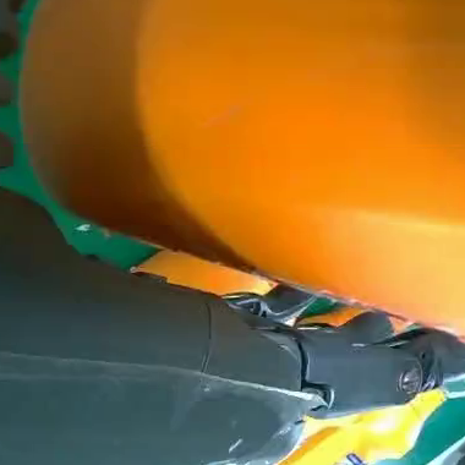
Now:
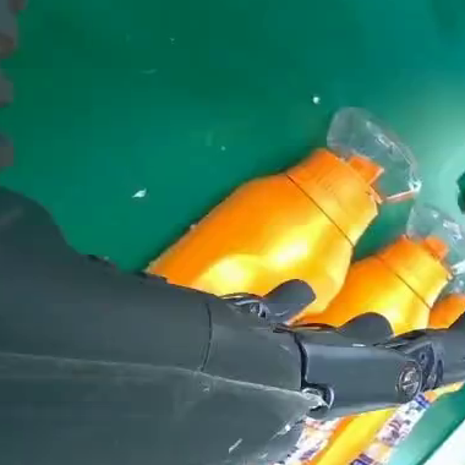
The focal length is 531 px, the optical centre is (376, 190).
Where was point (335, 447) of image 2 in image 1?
out of view
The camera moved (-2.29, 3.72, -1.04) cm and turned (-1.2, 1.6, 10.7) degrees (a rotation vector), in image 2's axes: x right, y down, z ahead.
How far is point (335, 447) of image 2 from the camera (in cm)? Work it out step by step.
Match in image 1: out of view, so can't triangulate
Depth ≈ 40.8 cm
